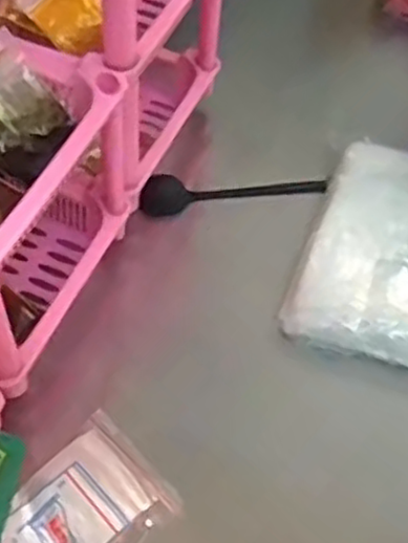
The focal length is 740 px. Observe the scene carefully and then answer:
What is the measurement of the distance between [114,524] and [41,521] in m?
0.052

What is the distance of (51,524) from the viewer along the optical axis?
0.519 metres

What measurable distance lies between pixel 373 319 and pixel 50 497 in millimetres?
292

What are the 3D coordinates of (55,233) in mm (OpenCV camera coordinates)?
(-139, -35, 681)

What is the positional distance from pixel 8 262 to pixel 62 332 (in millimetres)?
79

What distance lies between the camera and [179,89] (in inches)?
30.27

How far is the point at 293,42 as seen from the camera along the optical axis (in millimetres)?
1154

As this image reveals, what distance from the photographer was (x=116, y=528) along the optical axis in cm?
52.4

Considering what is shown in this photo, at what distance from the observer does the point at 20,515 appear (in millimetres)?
518

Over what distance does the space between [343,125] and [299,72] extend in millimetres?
110

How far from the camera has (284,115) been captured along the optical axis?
1.257m

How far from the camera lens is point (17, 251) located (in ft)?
2.170

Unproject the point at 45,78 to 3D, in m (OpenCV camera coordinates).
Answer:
(-0.117, -0.143, 0.541)

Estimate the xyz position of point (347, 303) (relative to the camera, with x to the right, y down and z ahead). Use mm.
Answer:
(117, 26, 622)

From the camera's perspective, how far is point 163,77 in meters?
0.762

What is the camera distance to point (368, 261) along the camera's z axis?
2.165 ft
